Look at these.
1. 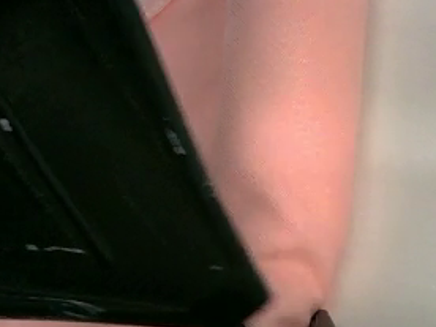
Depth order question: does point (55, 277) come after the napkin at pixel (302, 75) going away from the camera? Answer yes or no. no
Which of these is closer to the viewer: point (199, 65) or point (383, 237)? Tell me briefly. Point (383, 237), by the look of it.
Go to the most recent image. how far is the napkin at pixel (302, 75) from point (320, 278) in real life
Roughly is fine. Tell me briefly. About 51 millimetres, straight-line.
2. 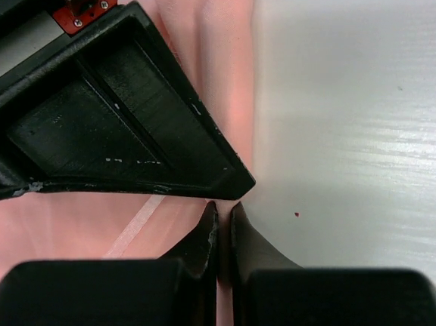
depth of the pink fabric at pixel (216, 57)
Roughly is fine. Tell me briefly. 153 millimetres.
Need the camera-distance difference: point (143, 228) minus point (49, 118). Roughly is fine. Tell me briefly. Estimated 81 millimetres.
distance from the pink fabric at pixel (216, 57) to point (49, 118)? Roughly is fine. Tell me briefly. Roughly 87 millimetres in a straight line.
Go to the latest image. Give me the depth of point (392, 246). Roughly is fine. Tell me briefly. I'd say 122 millimetres.
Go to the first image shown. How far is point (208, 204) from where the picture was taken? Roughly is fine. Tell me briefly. That's 112 millimetres.
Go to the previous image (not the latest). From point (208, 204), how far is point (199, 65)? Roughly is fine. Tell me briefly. It's about 86 millimetres.
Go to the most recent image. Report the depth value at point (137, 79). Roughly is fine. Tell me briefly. Somewhere near 103 millimetres.
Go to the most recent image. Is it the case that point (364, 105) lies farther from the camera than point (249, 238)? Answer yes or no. yes
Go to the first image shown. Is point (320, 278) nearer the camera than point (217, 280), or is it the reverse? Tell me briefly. Looks like point (217, 280).
